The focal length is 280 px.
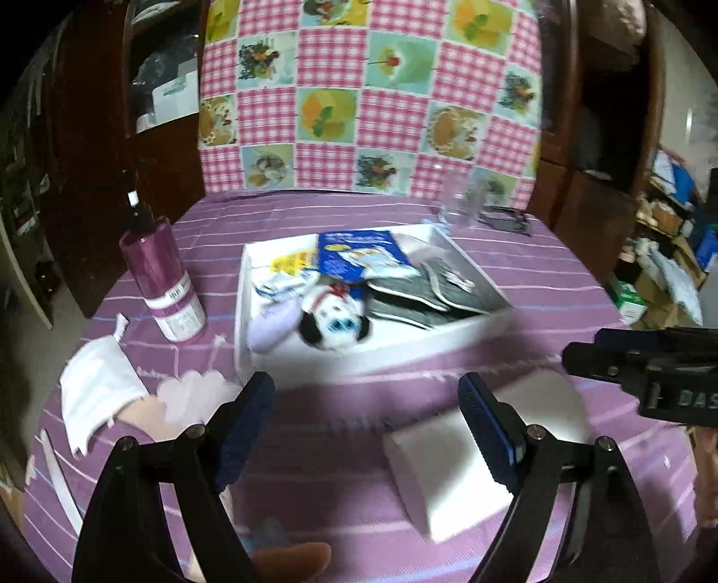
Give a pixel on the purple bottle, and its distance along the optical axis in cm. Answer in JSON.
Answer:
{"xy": [164, 278], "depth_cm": 20.4}

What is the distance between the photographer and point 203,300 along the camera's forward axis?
0.31 meters

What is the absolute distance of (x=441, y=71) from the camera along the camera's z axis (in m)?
0.34

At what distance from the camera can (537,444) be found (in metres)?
0.06

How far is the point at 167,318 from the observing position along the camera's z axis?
0.22 metres

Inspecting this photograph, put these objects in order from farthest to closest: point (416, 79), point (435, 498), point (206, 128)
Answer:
point (206, 128) → point (416, 79) → point (435, 498)

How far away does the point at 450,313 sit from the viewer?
26.1cm

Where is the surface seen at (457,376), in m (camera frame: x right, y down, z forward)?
(0.086, 0.071, 0.241)

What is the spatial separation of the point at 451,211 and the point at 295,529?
0.50 meters

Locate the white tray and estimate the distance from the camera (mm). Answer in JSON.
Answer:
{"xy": [244, 309], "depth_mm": 258}

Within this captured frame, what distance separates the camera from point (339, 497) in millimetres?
158

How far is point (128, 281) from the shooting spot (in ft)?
1.08

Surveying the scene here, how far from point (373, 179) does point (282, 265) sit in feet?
1.11

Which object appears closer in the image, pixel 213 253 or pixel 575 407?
pixel 575 407

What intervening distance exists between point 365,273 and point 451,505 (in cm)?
20.9

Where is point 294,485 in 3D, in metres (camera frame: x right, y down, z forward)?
(-0.051, 0.135, 0.163)

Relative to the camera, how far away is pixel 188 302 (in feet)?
0.78

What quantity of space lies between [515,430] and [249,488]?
186 millimetres

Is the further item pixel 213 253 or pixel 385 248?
pixel 213 253
